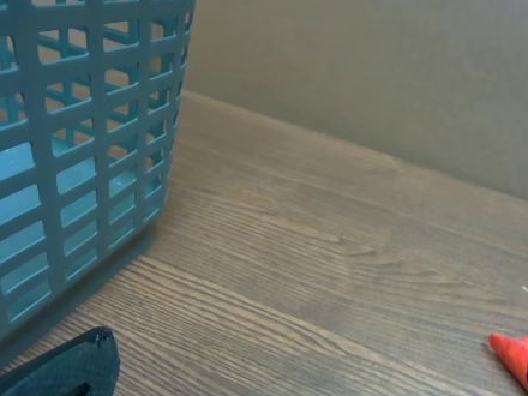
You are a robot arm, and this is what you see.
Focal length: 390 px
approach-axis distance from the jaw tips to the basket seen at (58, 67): 0.112m
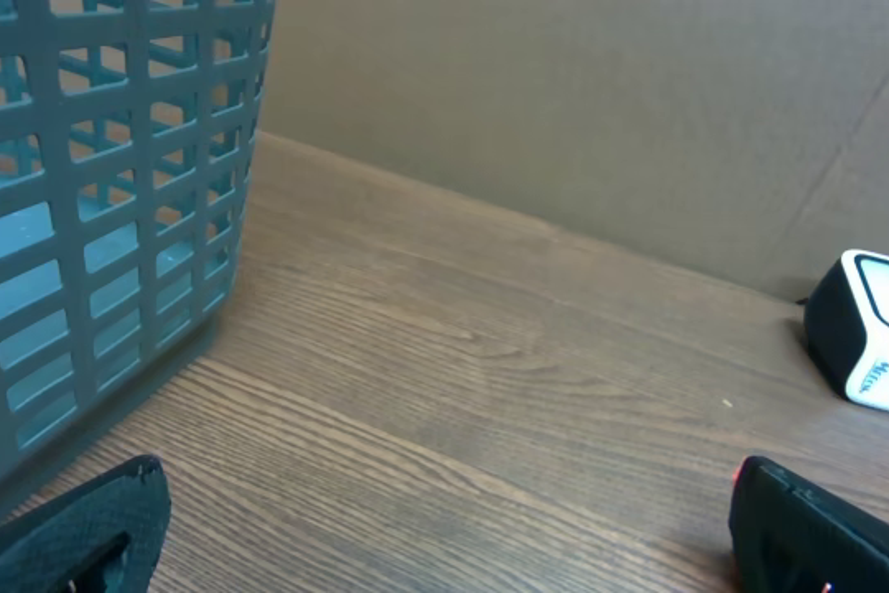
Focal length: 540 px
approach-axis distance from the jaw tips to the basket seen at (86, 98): 0.112m
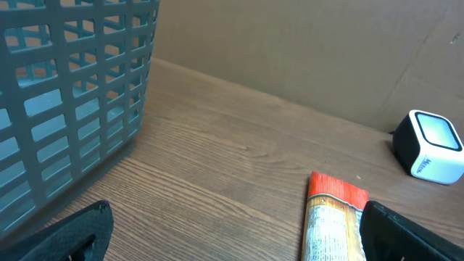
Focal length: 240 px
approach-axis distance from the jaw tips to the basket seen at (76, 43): 0.112m
